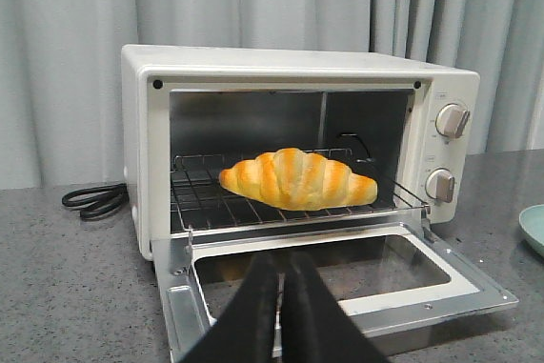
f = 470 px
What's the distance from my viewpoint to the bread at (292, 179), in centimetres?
43.6
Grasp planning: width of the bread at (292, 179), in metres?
0.057
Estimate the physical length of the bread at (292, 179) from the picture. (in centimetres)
14.2
